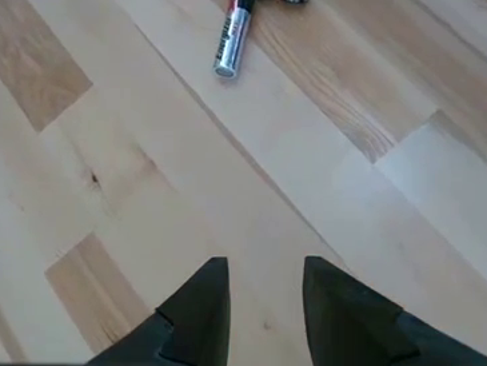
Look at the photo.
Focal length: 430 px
end effector tip to the black-and-silver battery at (238, 19) distance	0.176 metres.
